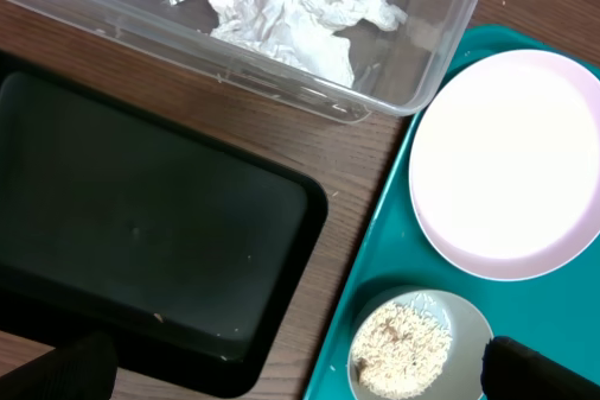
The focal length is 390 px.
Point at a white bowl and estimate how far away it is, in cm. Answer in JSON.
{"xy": [517, 167], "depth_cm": 32.9}
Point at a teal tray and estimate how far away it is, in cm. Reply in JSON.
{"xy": [588, 313], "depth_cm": 36.3}
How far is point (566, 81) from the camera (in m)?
0.313
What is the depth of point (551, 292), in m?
0.356
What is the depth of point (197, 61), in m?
0.295
